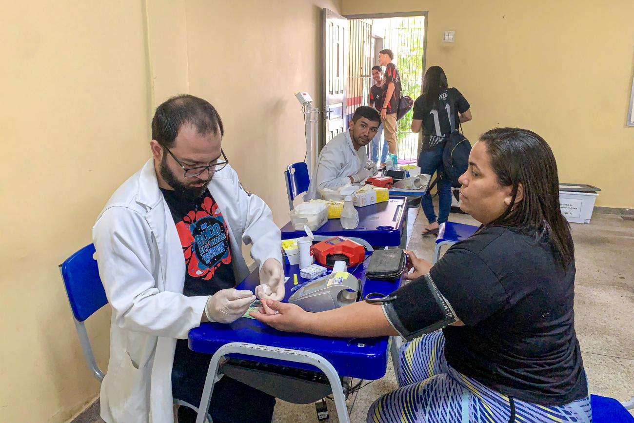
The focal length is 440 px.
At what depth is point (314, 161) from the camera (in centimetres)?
474

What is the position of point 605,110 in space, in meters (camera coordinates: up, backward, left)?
(1.12, -4.82, -3.18)

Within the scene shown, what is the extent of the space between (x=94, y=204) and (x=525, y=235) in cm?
159

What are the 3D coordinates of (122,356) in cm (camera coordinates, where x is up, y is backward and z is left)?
(-43, -129, 58)

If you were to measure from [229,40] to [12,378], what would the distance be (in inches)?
84.9

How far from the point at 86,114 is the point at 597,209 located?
5.33 metres

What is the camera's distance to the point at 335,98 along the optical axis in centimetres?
496

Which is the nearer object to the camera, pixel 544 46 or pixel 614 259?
pixel 614 259

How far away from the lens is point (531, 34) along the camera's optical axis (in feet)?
15.9

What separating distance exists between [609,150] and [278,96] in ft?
12.5

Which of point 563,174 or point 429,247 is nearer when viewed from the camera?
point 429,247

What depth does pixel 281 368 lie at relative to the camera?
1140mm

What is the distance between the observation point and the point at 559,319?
1.02m

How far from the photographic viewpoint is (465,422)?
1067 millimetres

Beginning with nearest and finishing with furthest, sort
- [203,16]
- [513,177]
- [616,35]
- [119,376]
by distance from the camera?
[513,177] → [119,376] → [203,16] → [616,35]

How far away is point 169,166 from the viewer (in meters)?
1.29

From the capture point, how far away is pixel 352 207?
200 cm

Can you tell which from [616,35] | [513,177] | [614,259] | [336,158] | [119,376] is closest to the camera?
[513,177]

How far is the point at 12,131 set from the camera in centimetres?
142

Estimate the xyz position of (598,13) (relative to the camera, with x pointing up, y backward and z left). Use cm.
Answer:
(210, -463, -298)

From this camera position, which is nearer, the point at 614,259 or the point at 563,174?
the point at 614,259

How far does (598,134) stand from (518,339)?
4.84m

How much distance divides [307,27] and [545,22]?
2.67 m
